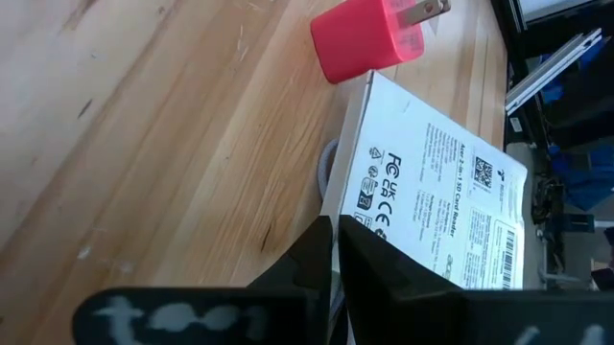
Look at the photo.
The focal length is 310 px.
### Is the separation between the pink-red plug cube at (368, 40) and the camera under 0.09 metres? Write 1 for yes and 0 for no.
0

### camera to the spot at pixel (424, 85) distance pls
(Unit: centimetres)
roughly 23.4 centimetres

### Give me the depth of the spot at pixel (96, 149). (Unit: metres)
roughly 0.080 metres

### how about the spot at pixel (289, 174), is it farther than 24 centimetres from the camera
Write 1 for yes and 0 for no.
0

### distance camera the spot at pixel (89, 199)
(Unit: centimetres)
roughly 7.9 centimetres

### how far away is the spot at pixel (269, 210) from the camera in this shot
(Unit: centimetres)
roughly 12.0 centimetres

